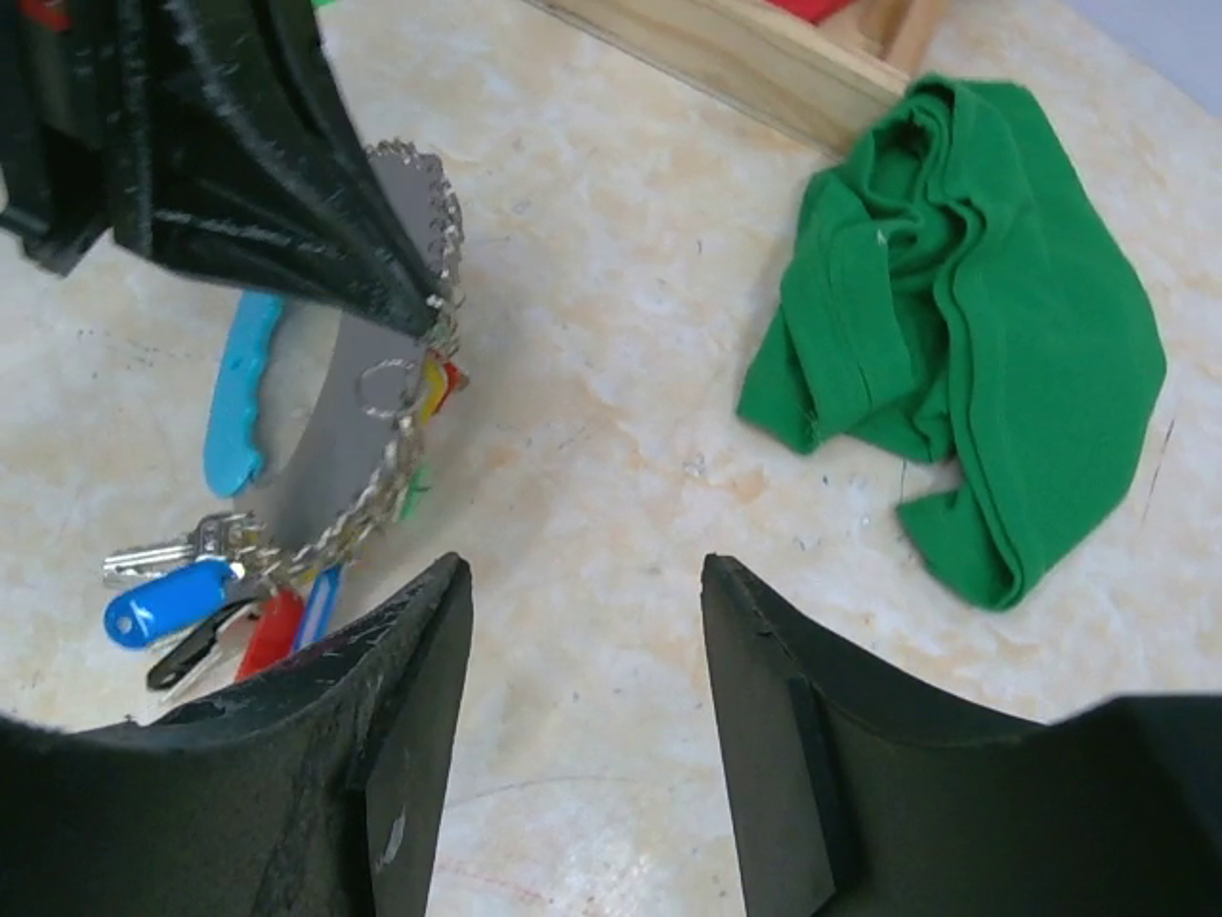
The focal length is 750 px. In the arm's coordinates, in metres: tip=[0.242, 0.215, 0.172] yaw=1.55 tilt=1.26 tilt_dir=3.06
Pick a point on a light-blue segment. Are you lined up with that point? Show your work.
Light-blue segment: at (239, 392)
Where the gripper would land, going straight down: (527, 663)
Offset right in the picture ~ -0.122 m
Offset up in the picture ~ 0.104 m
Picture right, in the arm's axes = (cos(yaw), sin(yaw)) = (cos(1.55), sin(1.55)) = (0.021, 1.000)
Picture up, in the arm's axes = (-sin(yaw), cos(yaw)) = (-1.000, 0.021)
Move = offset right * picture right + offset up * picture up = -0.122 * (0.021, 1.000) + 0.104 * (-1.000, 0.021) = (-0.107, -0.120) m
Goal = tip + move = (0.242, 0.215) + (-0.107, -0.120) = (0.135, 0.095) m
Length of the move = sqrt((-0.107)**2 + (-0.120)**2) = 0.161 m
Lined up (within 0.02 m)? 0.161 >= 0.02, so no
